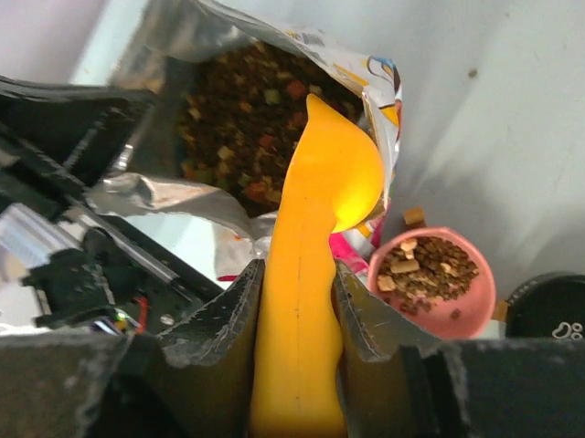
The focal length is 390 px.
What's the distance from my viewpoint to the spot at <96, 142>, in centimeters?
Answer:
24.9 centimeters, roughly.
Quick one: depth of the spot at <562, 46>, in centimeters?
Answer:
The depth is 41.7 centimeters.
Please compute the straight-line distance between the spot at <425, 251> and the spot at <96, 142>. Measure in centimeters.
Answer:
Around 32.7 centimeters, point to point.
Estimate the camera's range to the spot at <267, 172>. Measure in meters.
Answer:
About 0.351 meters from the camera.
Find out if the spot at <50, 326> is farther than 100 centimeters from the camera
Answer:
nope
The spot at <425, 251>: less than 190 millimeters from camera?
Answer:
nope
